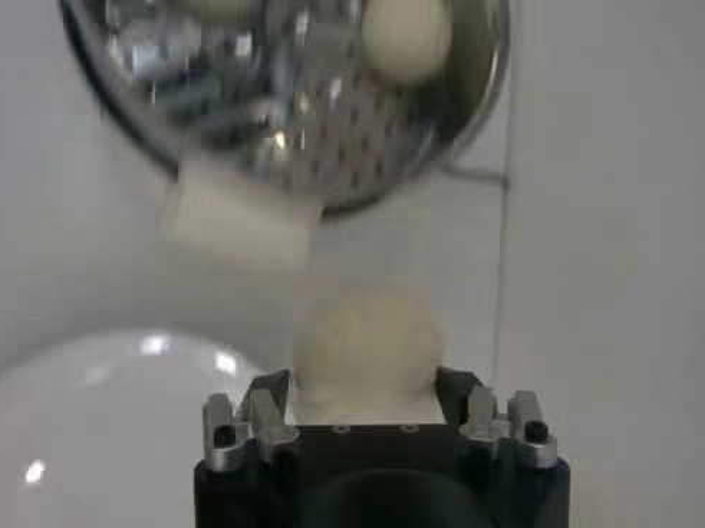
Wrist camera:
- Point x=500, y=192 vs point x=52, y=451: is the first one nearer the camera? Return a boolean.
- False
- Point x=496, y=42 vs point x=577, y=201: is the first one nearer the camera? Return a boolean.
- True
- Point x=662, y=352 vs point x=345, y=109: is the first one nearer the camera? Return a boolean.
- False
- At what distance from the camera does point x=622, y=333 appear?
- 66.1 cm.
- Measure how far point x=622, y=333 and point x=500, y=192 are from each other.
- 27.0 cm.
